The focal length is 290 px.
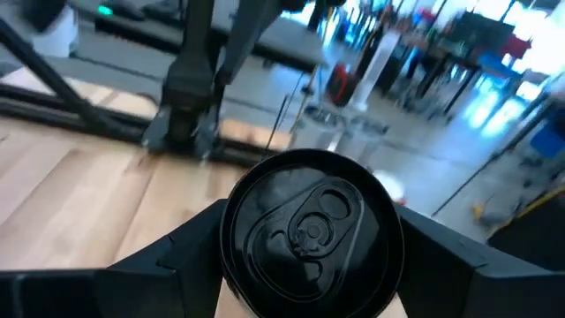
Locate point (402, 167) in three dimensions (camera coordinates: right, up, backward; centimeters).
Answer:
(116.5, -7.0, -272.5)

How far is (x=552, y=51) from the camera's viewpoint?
3.59m

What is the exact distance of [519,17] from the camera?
3.61 metres

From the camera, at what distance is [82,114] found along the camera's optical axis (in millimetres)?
487

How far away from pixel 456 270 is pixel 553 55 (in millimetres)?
5143

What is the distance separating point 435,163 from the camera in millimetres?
3042

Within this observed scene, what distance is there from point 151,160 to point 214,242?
483mm

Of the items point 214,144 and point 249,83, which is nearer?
point 214,144

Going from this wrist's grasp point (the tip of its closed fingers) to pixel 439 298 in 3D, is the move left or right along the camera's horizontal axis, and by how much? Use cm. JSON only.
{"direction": "right", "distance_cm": 2.8}

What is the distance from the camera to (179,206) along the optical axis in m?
0.46

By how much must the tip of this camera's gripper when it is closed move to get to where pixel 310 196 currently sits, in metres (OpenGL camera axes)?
(-0.001, 0.007, 0.017)

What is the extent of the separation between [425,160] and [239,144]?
9.545 feet

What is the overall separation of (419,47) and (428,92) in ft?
2.50

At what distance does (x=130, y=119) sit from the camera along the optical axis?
558 mm

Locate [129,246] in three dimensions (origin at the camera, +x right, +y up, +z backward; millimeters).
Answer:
(-200, -115, -377)

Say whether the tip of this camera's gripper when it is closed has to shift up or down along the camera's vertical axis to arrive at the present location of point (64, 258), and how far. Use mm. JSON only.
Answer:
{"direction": "down", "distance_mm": 99}

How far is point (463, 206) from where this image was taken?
2.52 meters

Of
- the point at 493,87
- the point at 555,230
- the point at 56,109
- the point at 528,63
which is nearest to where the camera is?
the point at 56,109

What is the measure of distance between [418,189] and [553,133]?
236.1 centimetres

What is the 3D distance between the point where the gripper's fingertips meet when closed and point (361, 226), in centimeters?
2.5

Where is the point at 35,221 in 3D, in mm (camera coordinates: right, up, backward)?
(-313, -78, -363)

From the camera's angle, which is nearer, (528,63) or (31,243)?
(31,243)

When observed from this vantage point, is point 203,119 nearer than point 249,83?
Yes

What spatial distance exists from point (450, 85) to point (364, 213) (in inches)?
195.89

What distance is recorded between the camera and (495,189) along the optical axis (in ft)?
9.81

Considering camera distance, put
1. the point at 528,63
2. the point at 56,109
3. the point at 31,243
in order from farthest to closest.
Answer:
the point at 528,63 > the point at 56,109 > the point at 31,243

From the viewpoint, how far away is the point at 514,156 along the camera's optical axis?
397.4 centimetres
